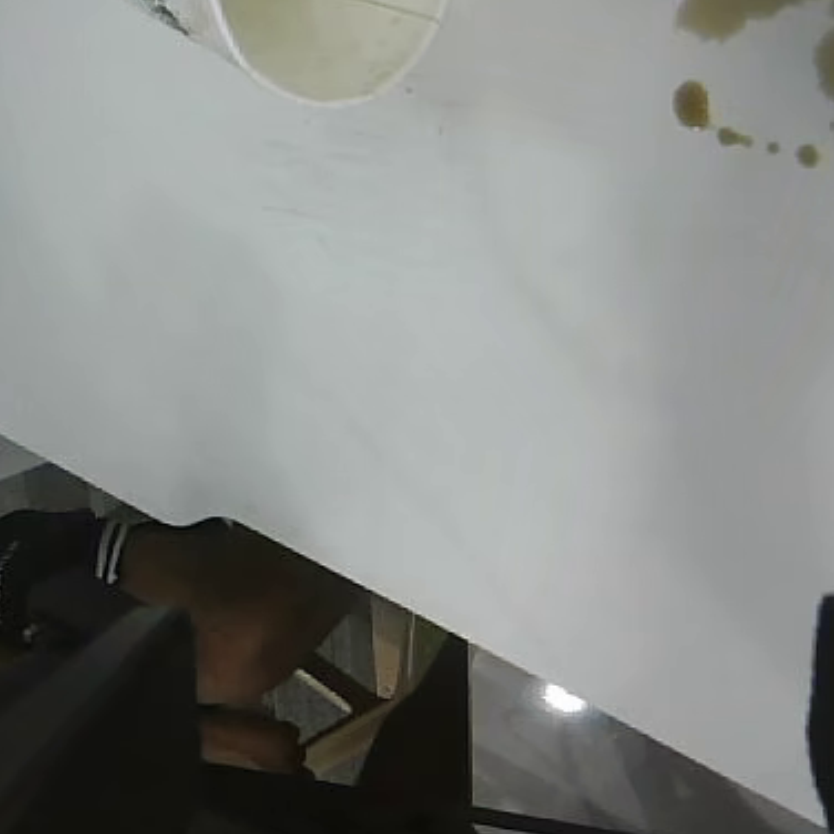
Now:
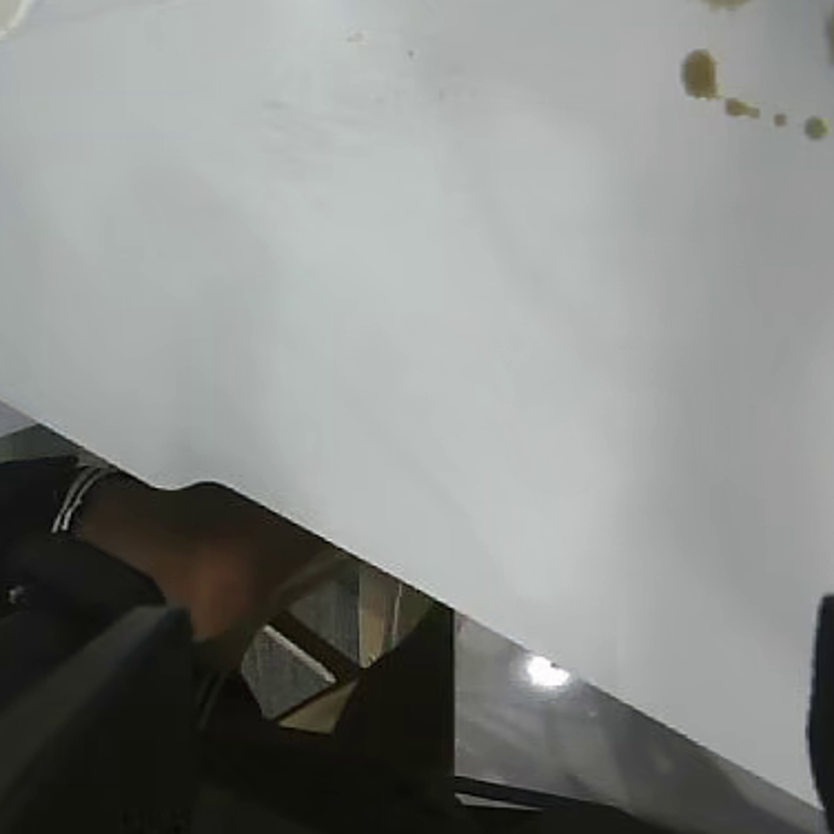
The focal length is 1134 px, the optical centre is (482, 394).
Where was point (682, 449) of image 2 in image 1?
[687, 474]
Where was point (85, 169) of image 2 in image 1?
[91, 211]
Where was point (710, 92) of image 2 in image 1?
[703, 121]
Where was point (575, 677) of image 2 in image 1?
[589, 706]
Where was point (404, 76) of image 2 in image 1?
[403, 113]
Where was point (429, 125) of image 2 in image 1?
[428, 160]
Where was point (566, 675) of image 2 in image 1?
[581, 704]
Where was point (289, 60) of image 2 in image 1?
[289, 100]
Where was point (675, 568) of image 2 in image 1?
[684, 594]
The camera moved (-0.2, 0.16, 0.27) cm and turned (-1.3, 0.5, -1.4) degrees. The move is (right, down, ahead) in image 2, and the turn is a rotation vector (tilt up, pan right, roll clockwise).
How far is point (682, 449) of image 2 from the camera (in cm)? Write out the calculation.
In image 1: (687, 474)
Lens distortion: small
Corrected for the turn = (687, 474) rotated by (1.3, -0.5, 1.4) degrees = (675, 453)
Parallax in x = 675 - 682 = -7 px, too small to triangulate
Depth ~ 34.8 cm
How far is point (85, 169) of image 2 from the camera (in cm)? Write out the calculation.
In image 1: (91, 211)
Lens distortion: small
Corrected for the turn = (91, 211) rotated by (1.3, -0.5, 1.4) degrees = (83, 174)
Parallax in y = 174 - 169 = 5 px, too small to triangulate
Depth ~ 48.3 cm
